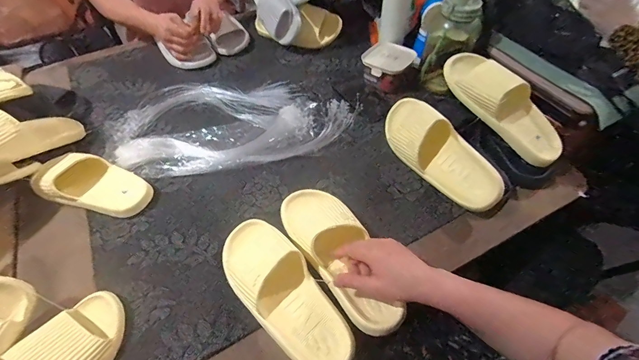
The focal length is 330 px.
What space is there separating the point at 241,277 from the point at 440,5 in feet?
2.12

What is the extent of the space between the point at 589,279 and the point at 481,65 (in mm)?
743

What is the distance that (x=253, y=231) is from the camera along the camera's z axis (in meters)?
0.55

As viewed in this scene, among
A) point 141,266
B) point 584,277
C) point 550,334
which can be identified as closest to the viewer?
point 550,334

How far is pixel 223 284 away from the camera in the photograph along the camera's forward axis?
20.03 inches

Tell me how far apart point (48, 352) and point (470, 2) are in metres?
0.90

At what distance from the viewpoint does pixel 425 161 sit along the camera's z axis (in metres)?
0.61

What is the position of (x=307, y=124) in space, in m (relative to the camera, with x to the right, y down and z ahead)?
(-0.026, -0.121, 0.724)

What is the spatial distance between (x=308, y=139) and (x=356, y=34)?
42.9 cm

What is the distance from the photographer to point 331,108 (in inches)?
29.69

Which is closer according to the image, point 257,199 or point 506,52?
point 257,199

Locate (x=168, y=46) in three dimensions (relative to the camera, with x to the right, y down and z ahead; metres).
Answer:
(-0.383, -0.339, 0.842)

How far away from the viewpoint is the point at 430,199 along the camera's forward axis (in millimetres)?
602

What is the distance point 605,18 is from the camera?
2.196 feet

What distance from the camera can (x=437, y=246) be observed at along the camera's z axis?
552 millimetres

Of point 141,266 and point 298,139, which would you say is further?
point 298,139

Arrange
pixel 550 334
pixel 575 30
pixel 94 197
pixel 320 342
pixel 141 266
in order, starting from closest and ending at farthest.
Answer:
1. pixel 550 334
2. pixel 320 342
3. pixel 141 266
4. pixel 94 197
5. pixel 575 30

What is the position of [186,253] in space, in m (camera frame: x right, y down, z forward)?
(-0.222, 0.123, 0.553)

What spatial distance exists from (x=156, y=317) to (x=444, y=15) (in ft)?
2.50

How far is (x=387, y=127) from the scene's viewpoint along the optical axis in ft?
2.25

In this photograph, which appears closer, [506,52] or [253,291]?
[253,291]

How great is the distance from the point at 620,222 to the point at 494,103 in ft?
1.66

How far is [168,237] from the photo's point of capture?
57.3cm
